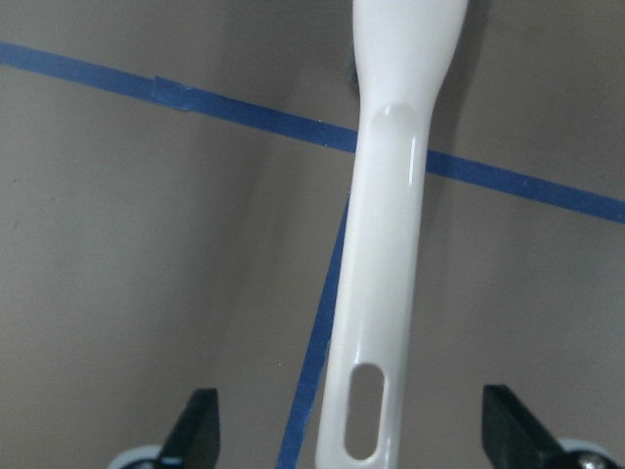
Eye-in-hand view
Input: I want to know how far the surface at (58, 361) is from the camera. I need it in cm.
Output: 22.3cm
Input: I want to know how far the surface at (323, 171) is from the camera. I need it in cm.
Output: 20.5cm
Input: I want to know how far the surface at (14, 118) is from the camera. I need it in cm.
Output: 20.4cm
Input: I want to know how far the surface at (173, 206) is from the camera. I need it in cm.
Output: 20.9cm
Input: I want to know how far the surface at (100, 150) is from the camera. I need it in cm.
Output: 20.6cm
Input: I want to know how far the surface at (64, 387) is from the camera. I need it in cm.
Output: 22.5cm
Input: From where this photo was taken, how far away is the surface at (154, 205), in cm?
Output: 20.9cm
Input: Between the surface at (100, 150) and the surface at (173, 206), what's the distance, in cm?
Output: 4.1cm
